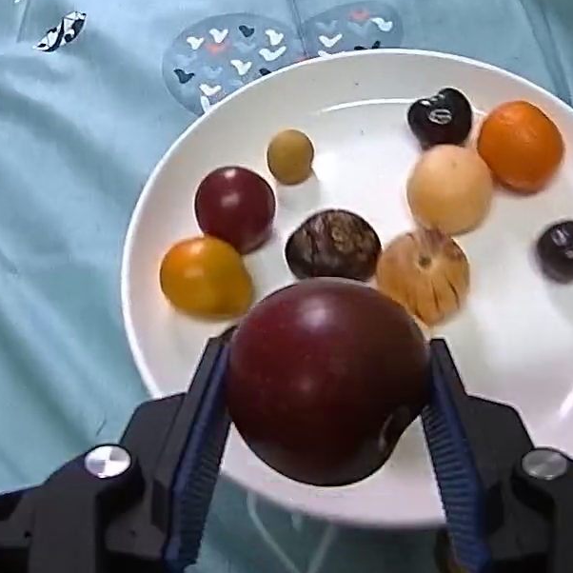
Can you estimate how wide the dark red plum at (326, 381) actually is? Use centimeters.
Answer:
3.6 centimeters
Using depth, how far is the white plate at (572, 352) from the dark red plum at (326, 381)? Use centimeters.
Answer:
19.5 centimeters
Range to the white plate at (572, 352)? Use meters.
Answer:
0.248 meters
